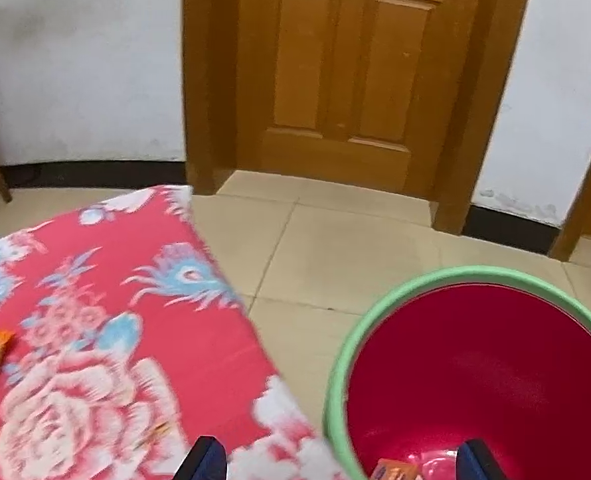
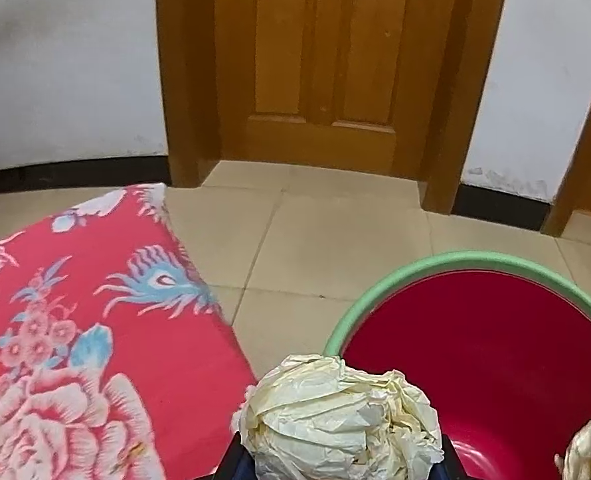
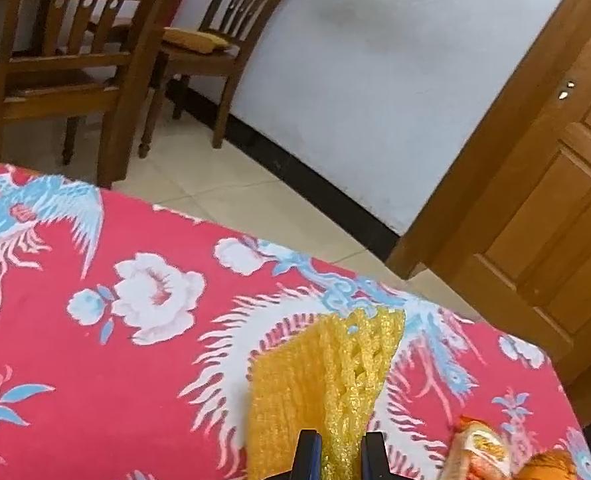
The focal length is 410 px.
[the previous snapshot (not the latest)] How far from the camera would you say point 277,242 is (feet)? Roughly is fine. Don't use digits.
four feet
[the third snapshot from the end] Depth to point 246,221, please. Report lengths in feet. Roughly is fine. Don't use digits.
four feet
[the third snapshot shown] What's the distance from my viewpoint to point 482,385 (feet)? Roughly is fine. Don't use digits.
one foot
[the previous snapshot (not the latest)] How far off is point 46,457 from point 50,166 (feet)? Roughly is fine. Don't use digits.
five feet
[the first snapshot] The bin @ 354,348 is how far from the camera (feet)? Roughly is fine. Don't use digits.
one foot
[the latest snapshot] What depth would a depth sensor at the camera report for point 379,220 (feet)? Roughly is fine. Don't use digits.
five feet
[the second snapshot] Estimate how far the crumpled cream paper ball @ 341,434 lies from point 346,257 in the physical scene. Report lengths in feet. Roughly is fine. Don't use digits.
four feet
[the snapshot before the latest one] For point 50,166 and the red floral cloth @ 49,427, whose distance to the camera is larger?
point 50,166
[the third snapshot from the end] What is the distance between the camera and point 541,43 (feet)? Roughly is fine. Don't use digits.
three feet
